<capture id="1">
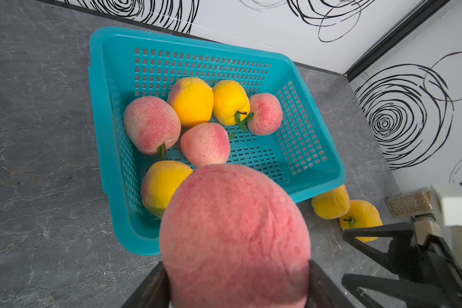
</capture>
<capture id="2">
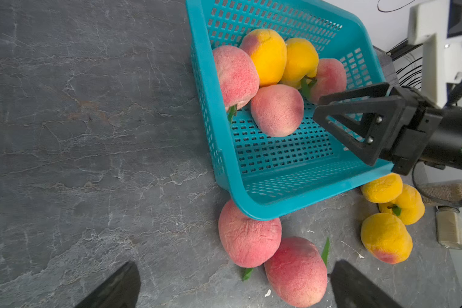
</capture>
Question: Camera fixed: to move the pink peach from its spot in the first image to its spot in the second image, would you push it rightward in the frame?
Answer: yes

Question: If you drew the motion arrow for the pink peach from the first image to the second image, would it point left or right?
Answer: right

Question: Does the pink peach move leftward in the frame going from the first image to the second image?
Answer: no

